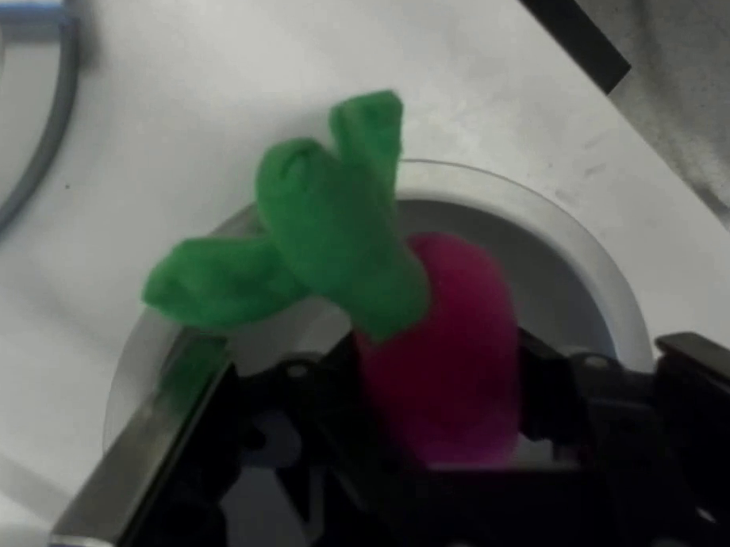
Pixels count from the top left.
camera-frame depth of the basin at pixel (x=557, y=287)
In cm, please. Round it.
20
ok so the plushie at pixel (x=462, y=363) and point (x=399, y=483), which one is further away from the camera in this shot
plushie at pixel (x=462, y=363)
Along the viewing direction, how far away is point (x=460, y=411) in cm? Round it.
14
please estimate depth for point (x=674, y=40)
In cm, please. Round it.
85
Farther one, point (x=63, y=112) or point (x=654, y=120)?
point (x=654, y=120)
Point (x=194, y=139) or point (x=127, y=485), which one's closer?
point (x=127, y=485)
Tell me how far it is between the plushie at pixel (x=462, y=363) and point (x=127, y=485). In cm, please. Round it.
8
